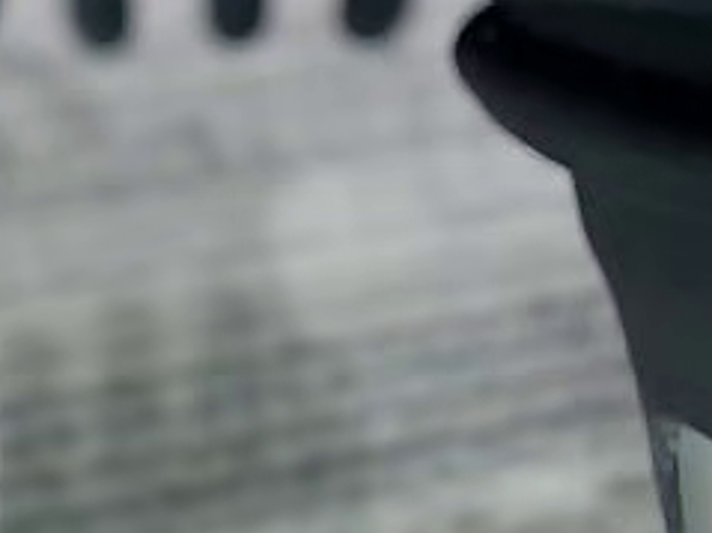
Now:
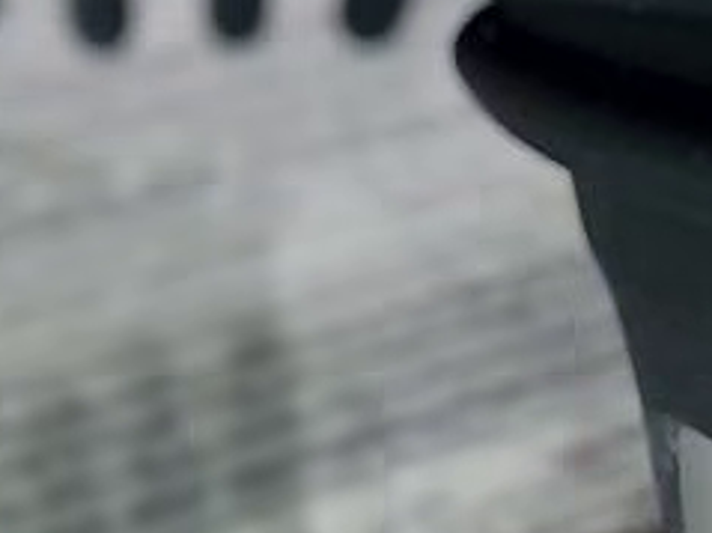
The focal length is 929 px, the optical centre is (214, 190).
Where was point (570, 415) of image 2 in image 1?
[619, 445]
